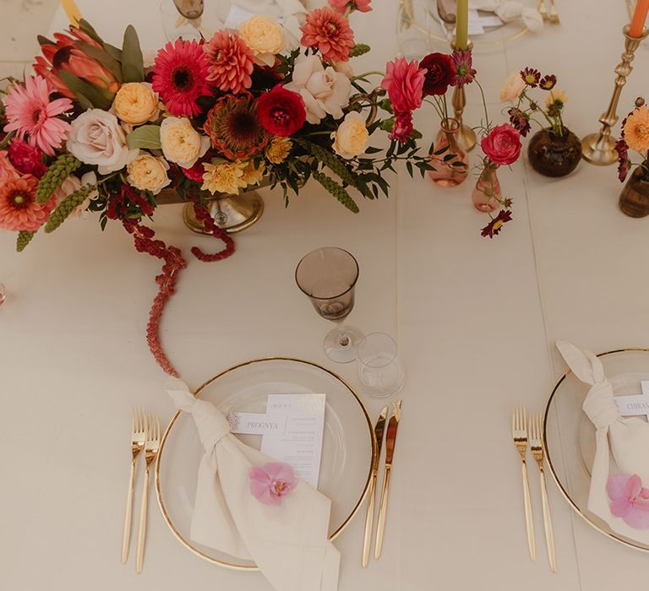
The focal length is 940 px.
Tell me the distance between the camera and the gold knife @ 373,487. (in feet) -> 4.2 feet
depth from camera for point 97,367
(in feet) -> 4.8 feet
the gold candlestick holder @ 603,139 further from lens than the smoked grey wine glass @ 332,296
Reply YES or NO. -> YES
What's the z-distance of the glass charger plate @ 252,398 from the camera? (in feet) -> 4.5 feet
